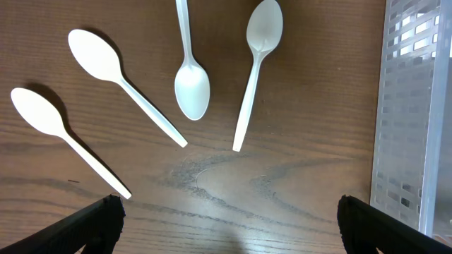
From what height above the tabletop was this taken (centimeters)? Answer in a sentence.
The camera is at 25.4 centimetres.
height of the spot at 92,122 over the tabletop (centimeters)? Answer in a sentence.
Its height is 0.0 centimetres.
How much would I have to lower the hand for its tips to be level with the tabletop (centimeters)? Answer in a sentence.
The drop is 16.1 centimetres.
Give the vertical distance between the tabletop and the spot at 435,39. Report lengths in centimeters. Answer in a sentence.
It's 7.7 centimetres up.
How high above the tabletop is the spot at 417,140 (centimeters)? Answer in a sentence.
It's 7.1 centimetres up.
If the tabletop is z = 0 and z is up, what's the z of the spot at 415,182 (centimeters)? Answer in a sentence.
It's 7.3 centimetres up.
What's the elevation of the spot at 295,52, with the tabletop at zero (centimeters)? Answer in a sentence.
Its height is 0.0 centimetres.
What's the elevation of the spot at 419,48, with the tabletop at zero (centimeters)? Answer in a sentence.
Its height is 6.1 centimetres.
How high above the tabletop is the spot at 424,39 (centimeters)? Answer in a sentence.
Its height is 6.5 centimetres.
